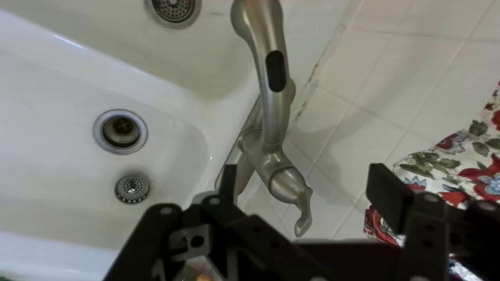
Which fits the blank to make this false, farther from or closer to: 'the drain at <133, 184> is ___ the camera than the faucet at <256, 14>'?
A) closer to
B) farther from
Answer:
A) closer to
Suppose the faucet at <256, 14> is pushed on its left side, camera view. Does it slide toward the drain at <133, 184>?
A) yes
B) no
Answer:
B) no
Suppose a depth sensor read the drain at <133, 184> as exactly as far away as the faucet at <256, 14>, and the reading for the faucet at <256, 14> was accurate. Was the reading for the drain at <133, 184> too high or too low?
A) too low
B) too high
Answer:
A) too low
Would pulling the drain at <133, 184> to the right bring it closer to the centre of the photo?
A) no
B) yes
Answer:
B) yes
